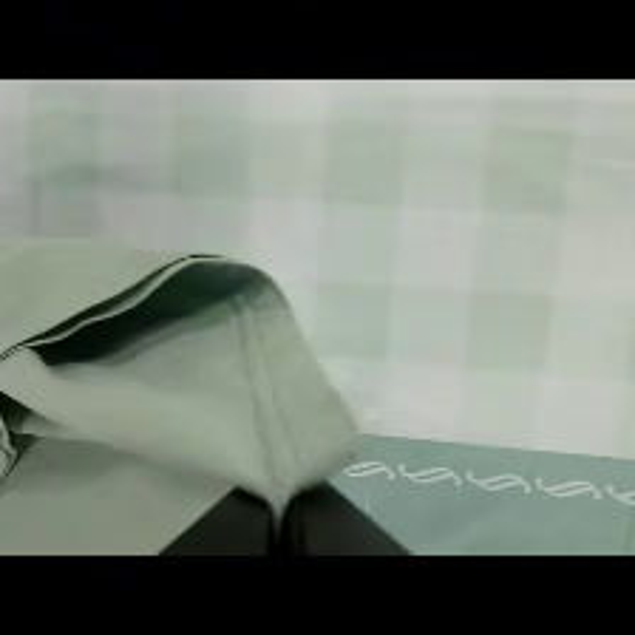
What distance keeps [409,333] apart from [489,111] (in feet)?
0.386

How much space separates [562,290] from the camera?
0.333 meters

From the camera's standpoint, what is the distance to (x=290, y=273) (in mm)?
346

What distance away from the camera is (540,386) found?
0.340 m

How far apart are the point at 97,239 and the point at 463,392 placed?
0.701 ft

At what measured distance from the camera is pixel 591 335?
33.4cm

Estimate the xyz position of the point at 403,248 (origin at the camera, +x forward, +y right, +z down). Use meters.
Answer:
(0.339, 0.067, -0.055)

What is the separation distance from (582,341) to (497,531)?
0.110 meters

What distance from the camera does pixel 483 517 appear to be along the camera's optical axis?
35.1 cm

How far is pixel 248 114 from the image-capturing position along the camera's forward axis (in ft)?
1.112

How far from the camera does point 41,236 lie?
35.6cm

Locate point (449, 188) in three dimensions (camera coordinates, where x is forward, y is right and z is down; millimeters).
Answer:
(333, 89, -84)

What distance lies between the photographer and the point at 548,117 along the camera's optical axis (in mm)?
325

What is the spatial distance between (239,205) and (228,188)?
11mm

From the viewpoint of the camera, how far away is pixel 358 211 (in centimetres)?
33.9

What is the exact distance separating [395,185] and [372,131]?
0.098 ft

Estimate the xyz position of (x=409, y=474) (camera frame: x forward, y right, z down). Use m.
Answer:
(0.352, 0.072, 0.066)

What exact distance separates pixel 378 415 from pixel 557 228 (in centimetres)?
13.2
